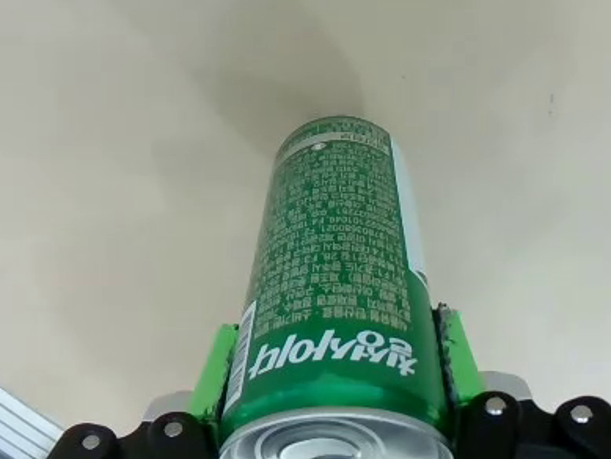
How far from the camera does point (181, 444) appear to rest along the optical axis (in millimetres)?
100

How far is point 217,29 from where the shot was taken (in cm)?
20.4

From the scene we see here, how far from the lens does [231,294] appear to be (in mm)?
278

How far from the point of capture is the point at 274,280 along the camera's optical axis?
132 millimetres

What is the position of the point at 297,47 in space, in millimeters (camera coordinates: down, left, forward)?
(-69, 4, 210)

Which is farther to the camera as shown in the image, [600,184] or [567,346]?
[567,346]

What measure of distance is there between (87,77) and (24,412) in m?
0.47

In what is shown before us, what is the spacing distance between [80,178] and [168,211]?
43 mm

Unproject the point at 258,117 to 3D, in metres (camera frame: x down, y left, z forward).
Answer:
(-0.045, 0.019, 0.226)

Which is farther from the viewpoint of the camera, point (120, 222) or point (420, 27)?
point (120, 222)

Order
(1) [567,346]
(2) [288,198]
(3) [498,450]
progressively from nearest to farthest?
1. (3) [498,450]
2. (2) [288,198]
3. (1) [567,346]

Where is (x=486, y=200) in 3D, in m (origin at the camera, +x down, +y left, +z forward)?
(-0.013, -0.083, 0.253)

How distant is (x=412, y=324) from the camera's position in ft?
0.39

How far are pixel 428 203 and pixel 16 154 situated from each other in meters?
0.19

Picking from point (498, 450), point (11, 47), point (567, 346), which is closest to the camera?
point (498, 450)

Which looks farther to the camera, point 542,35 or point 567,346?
point 567,346

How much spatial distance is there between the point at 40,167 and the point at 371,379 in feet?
0.63

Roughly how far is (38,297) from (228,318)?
102mm

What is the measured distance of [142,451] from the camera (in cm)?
10.3

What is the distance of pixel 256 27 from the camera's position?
204 millimetres

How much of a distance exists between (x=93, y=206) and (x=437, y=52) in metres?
0.16

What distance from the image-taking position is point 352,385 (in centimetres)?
10.1

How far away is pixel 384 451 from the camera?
0.10m
